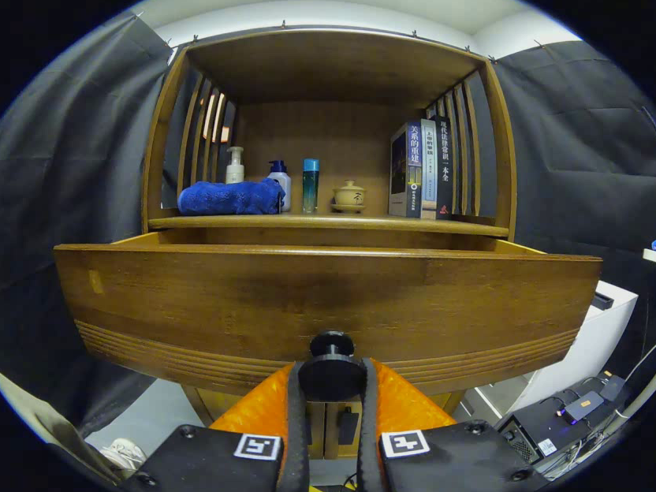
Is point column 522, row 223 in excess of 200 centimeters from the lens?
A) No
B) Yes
A

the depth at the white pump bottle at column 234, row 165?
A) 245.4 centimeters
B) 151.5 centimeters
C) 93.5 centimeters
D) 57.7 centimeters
D

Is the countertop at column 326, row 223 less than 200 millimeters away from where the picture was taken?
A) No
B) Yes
A

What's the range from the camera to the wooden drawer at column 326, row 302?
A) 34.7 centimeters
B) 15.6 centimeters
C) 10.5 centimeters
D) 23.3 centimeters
B

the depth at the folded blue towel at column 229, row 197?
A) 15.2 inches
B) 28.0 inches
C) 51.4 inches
A

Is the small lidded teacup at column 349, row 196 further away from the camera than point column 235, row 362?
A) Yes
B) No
A

